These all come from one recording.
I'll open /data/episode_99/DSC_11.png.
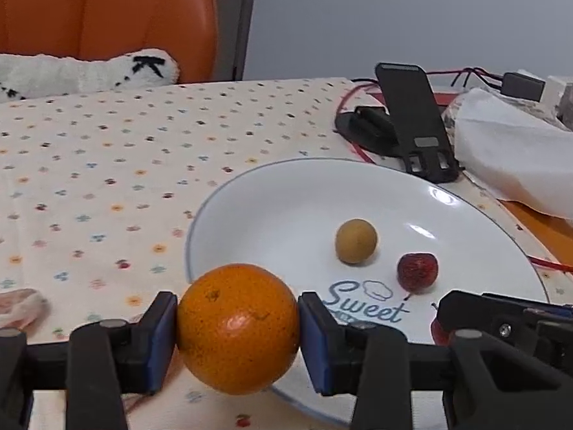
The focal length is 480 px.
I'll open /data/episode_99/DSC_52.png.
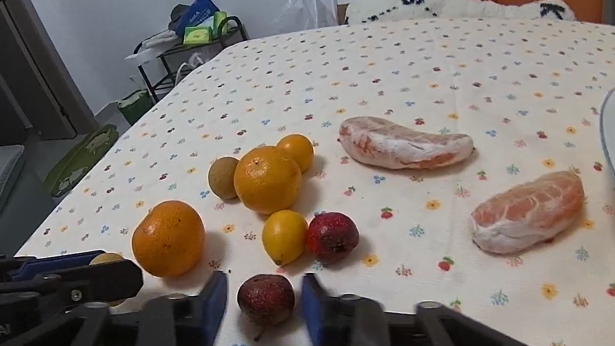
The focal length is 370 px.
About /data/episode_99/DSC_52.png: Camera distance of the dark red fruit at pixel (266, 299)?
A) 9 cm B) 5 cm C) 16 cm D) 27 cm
C) 16 cm
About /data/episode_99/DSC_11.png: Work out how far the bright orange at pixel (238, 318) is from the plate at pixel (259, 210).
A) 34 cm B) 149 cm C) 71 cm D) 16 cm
D) 16 cm
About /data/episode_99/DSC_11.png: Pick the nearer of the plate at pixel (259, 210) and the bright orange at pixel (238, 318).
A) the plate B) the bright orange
B) the bright orange
